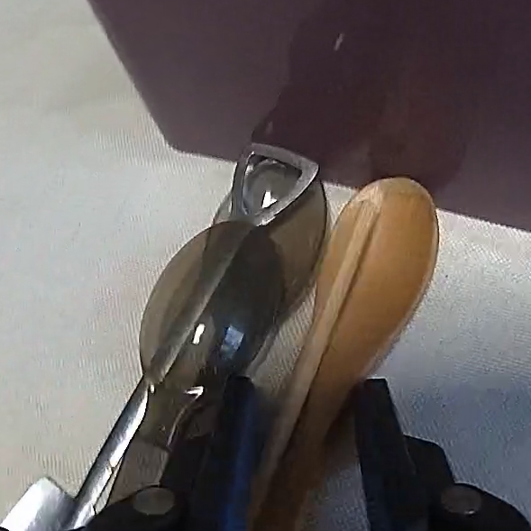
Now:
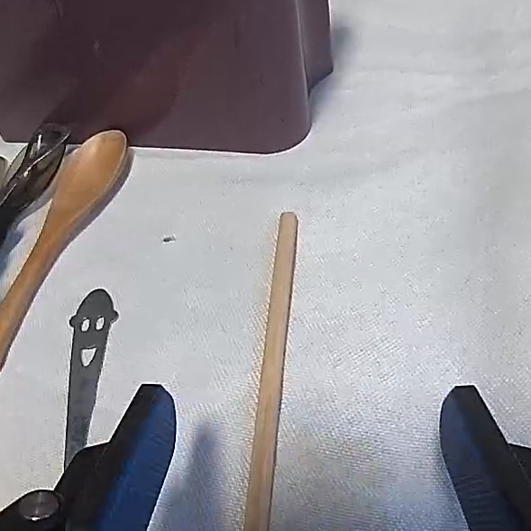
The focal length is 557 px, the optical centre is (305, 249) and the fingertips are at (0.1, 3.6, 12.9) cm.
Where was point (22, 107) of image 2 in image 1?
[209, 101]
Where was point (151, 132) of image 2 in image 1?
[445, 187]
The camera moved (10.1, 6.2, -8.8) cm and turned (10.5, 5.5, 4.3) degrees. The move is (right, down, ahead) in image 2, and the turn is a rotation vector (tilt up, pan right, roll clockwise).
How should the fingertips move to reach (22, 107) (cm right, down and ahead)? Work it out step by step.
Same point in image 1: (209, 101)
Lens distortion: too large to triangulate
Depth by eye ≈ 23.9 cm
Right of the camera ≈ -13.8 cm
Down from the camera ≈ -6.9 cm
Offset = (right, down, depth) - fingertips = (-13.8, -6.9, 23.9) - (0.1, 3.6, 12.9) = (-13.9, -10.5, 11.0) cm
Between the fingers? no
